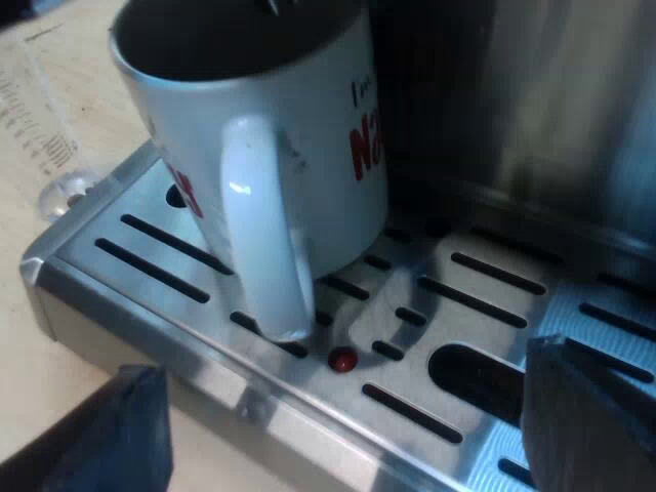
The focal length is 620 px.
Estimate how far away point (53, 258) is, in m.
0.270
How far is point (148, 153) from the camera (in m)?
0.311
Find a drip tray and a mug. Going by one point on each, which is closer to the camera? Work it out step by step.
Drip tray: at (103, 302), depth ≈ 25.4 cm
Mug: at (277, 154), depth ≈ 17.3 cm
Depths: 17.3 < 25.4
Closer: mug
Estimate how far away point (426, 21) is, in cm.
21.7
